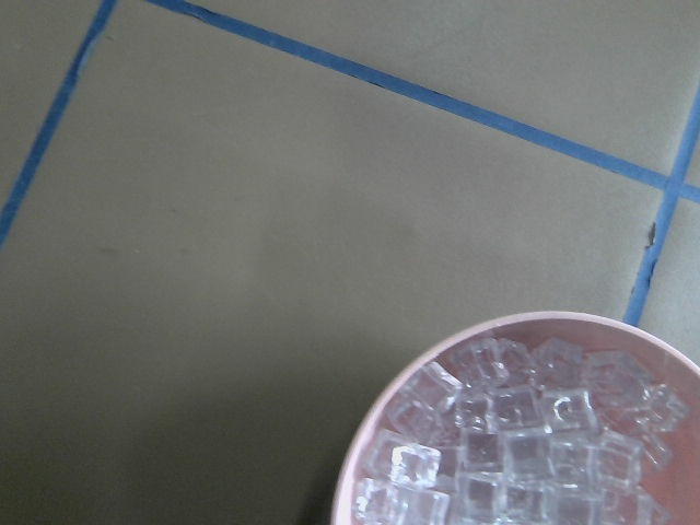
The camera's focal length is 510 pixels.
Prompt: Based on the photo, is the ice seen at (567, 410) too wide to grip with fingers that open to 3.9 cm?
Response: no

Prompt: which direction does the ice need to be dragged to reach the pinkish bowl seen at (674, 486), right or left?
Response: right

